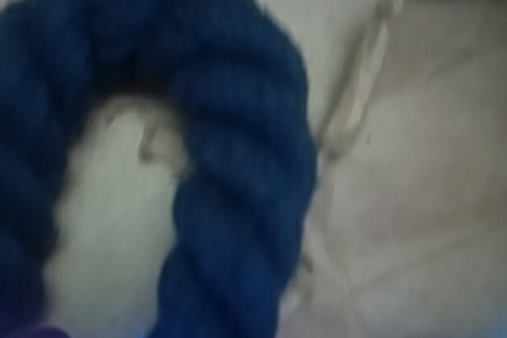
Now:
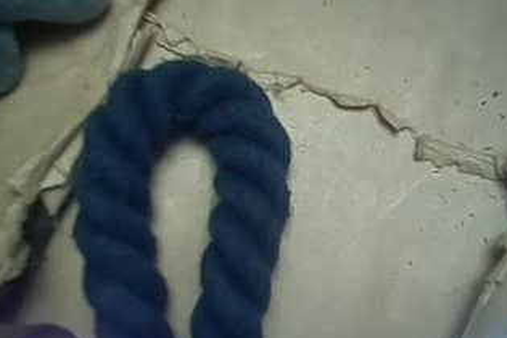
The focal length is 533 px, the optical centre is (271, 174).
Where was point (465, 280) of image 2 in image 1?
out of view
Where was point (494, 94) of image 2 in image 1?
hidden
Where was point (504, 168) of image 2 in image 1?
hidden
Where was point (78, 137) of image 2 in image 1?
out of view
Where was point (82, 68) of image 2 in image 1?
out of view
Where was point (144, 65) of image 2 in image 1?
out of view
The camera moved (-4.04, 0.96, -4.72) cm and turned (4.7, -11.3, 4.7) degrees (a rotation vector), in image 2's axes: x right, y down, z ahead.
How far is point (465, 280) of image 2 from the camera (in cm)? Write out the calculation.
Match in image 1: out of view, so can't triangulate
Estimated depth ≈ 12.9 cm
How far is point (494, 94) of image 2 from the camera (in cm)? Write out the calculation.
Match in image 1: hidden, so can't triangulate
Estimated depth ≈ 13.9 cm
